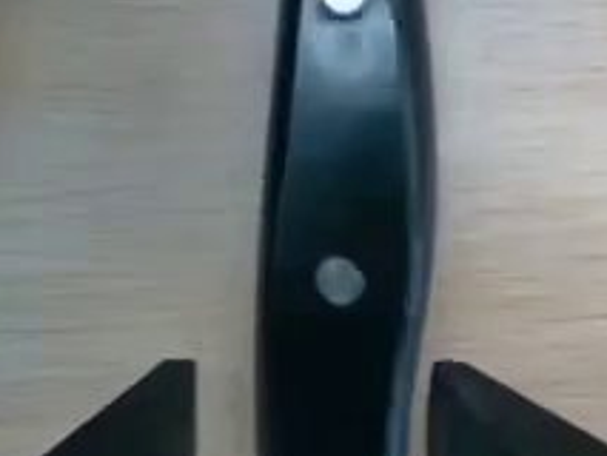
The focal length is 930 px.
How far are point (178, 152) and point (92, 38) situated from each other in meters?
0.02

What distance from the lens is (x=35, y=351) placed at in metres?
0.14

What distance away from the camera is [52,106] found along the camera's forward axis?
13.8 centimetres

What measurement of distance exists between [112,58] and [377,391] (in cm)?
6.2

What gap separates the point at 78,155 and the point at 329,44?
0.141 ft

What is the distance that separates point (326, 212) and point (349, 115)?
13mm

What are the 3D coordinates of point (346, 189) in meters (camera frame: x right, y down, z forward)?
(0.005, -0.005, 0.119)

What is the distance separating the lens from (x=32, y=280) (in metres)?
0.14

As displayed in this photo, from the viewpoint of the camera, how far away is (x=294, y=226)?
11.9 cm

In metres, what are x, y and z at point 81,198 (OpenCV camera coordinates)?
(-0.034, -0.004, 0.138)

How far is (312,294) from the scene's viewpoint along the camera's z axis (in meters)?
0.12

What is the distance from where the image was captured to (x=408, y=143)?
0.393 feet

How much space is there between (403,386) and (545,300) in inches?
1.20

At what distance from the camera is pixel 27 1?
0.450 feet

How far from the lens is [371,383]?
0.391 feet

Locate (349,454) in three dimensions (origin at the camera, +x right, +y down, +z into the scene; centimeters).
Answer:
(0.6, 2.9, 11.9)

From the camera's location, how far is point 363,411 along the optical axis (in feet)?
0.39

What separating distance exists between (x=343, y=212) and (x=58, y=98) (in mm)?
49
